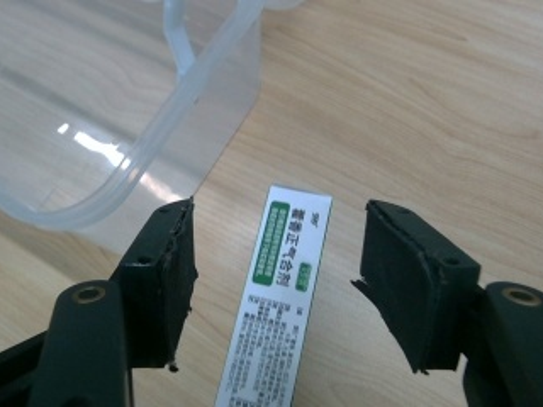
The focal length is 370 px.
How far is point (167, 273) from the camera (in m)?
0.07
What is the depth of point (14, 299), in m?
0.24
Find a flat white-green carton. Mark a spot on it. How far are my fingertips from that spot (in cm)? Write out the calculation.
Where the fingertips would meet: at (276, 224), depth ~ 11.2 cm
Flat white-green carton: at (279, 287), depth ~ 14.6 cm
Forward = object depth - fingertip depth = 14.6 - 11.2 = 3.4 cm
Right of the fingertips ~ 0.4 cm
Down from the fingertips ~ 2.7 cm
Straight-line distance = sqrt(forward**2 + right**2 + down**2) = sqrt(3.4**2 + 0.4**2 + 2.7**2) = 4.4 cm
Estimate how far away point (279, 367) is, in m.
0.14
